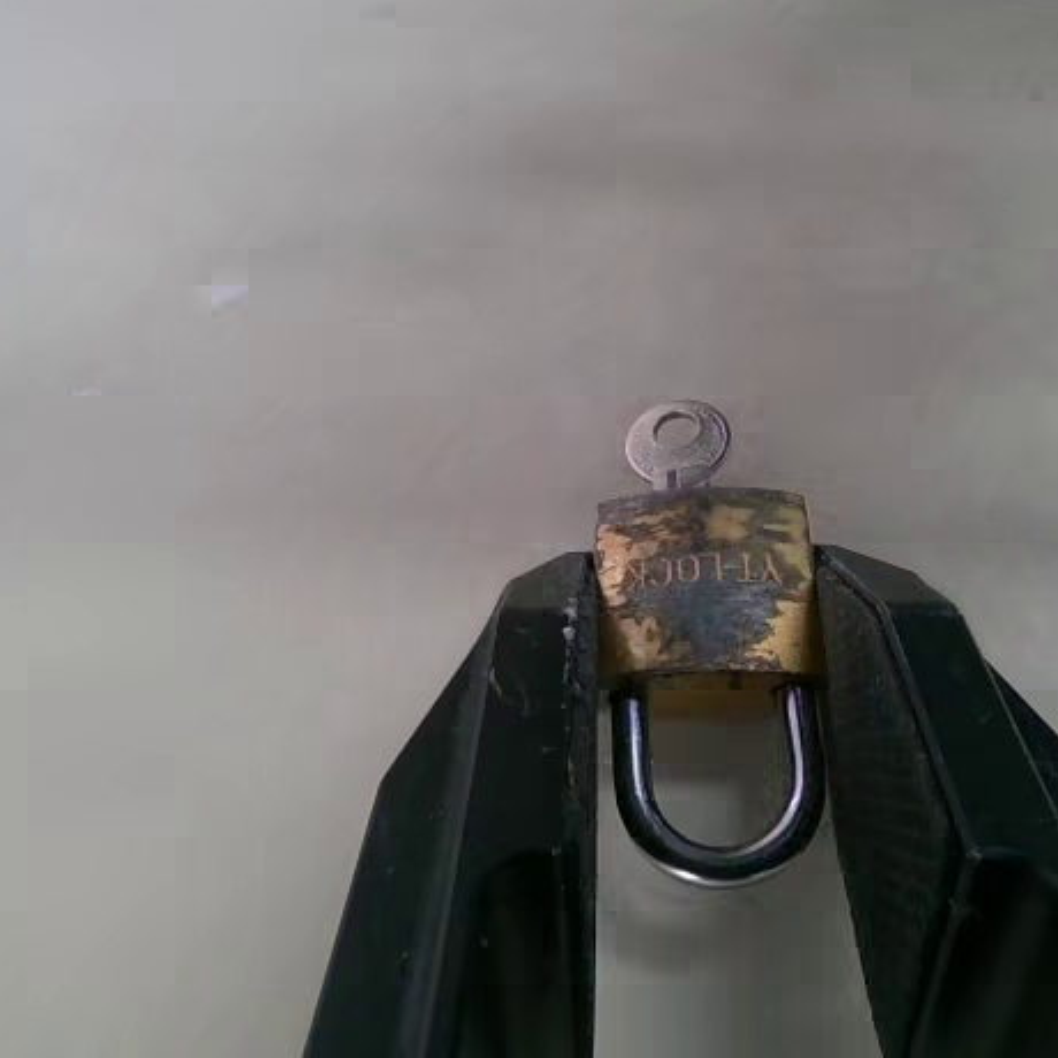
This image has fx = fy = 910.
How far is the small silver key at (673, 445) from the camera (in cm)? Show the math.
True size ≈ 1.4 cm
Edges: (624, 445), (730, 445)
Size in pixels = 730 - 624 = 106 px
Depth = focal length * true size / size in pixels = 910 * 1.4 / 106 = 12.0 cm
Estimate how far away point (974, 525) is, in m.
0.112
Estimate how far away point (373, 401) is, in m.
0.126
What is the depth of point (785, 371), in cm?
12.5
